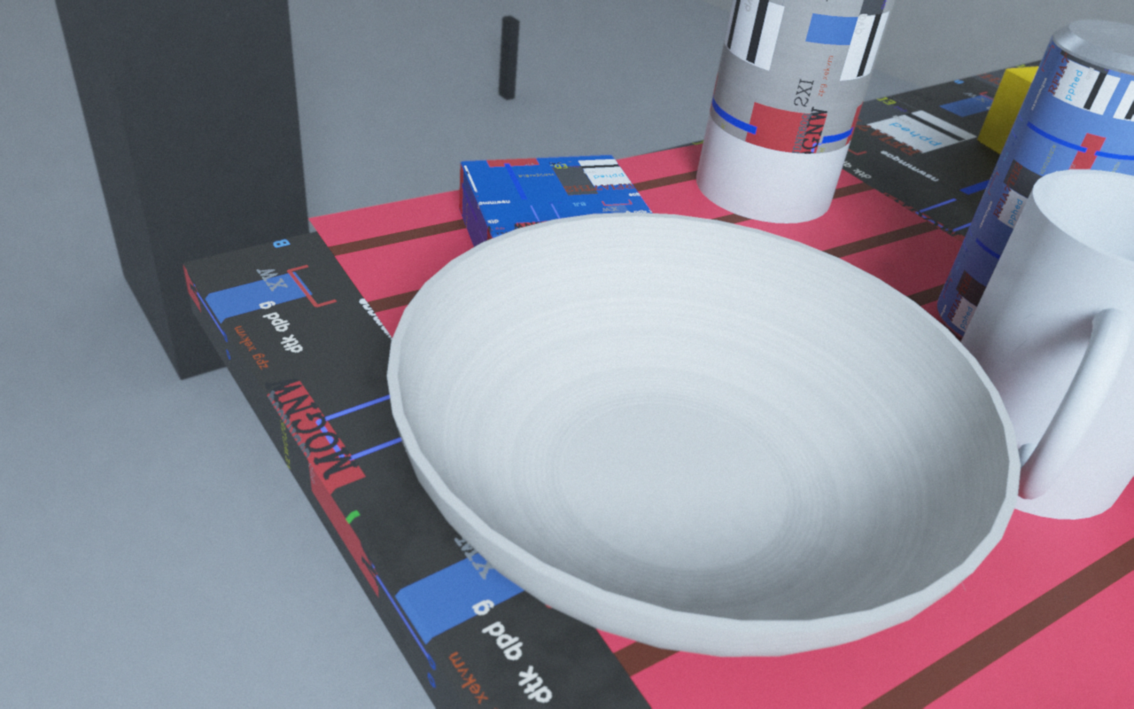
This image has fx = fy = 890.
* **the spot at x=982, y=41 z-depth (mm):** 2988
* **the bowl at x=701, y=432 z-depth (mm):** 333
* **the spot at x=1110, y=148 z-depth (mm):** 331
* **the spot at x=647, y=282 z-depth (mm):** 362
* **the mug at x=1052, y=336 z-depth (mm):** 288
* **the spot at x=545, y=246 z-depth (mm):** 345
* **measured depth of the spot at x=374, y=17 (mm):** 3210
